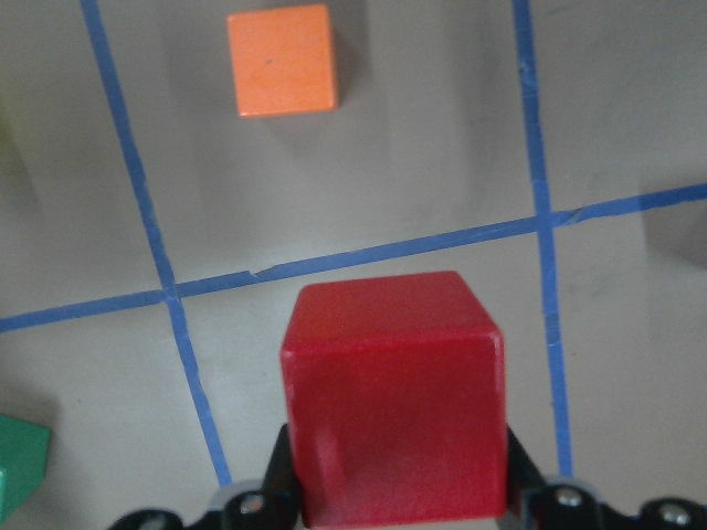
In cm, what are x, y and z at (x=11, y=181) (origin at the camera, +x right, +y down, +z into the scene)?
(-21.8, -5.4, 32.4)

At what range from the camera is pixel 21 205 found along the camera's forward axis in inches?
12.91

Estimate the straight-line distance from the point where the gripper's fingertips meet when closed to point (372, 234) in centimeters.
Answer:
18.5

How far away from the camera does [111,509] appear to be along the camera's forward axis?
388 mm

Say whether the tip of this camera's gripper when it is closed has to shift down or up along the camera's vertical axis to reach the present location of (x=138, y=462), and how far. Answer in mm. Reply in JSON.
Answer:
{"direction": "down", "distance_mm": 86}

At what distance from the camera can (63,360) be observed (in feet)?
1.172

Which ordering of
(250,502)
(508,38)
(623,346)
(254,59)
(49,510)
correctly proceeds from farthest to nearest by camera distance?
(49,510) → (623,346) → (508,38) → (254,59) → (250,502)

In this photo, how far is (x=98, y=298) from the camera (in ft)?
1.129

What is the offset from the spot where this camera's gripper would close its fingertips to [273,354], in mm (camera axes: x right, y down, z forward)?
(-68, 3, 191)

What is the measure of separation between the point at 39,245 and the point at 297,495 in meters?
0.294

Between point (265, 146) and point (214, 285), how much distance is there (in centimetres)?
9.7

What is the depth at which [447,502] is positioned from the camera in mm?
122

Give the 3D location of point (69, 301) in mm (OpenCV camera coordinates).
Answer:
(-193, 24, 345)

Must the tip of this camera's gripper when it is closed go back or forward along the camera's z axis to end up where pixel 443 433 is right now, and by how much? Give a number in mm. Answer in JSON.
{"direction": "back", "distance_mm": 42}

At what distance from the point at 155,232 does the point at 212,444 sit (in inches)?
6.23

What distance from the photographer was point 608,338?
34.4cm

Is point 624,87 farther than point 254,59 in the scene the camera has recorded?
Yes

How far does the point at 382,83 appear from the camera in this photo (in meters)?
0.303

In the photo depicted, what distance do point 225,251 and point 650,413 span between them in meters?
0.314

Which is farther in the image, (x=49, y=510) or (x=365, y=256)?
(x=49, y=510)

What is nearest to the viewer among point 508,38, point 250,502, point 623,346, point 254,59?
point 250,502

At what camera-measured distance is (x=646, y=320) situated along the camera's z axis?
34.0 centimetres

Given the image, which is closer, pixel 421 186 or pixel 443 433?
pixel 443 433

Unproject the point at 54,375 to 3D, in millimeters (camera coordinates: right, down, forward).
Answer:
(-212, 77, 361)

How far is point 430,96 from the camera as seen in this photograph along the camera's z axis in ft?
0.999

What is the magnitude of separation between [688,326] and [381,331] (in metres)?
0.312

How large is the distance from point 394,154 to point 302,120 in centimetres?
6.0
